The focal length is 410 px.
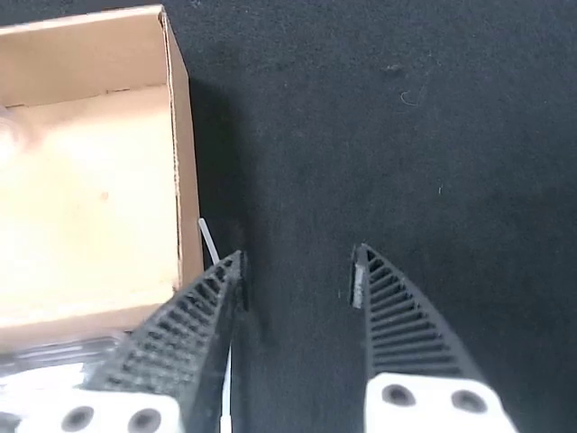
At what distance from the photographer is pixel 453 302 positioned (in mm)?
184

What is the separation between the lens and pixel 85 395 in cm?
7.5

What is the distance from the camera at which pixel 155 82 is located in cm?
23.5

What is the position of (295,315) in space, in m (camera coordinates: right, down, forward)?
(0.005, 0.047, 0.186)

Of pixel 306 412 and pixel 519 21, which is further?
pixel 519 21

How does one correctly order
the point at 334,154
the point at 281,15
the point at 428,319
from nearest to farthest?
the point at 428,319 → the point at 334,154 → the point at 281,15

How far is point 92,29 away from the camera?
0.647 feet

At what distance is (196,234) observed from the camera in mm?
183

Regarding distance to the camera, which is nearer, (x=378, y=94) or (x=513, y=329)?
(x=513, y=329)

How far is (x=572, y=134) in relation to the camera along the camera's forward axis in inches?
8.43

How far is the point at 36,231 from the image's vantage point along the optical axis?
8.29 inches

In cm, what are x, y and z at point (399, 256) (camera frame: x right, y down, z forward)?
(5.5, 2.1, 19.4)

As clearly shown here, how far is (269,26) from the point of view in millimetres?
260

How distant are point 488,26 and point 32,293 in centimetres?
29.2

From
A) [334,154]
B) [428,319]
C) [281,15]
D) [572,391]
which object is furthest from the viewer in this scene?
[281,15]

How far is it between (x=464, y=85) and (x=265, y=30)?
0.409 ft

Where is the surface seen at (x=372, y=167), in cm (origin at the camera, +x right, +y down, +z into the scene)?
(4.7, -2.3, 21.4)

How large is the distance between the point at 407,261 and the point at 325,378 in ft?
0.214

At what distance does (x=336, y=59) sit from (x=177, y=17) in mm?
110

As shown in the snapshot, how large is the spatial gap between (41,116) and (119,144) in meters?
0.054

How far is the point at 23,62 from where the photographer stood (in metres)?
0.208

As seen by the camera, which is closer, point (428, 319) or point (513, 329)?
point (428, 319)

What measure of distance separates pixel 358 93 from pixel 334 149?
0.131ft
